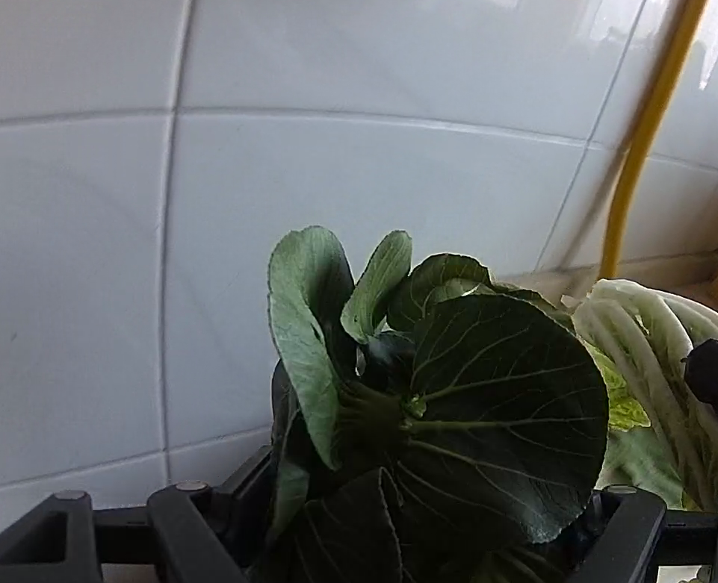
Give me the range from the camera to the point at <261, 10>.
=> 24.4cm
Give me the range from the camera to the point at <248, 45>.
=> 25.2cm
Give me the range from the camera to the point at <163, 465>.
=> 39.1cm
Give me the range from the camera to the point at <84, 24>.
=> 20.9cm
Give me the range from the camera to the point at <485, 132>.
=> 36.0cm
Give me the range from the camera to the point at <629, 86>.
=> 40.5cm
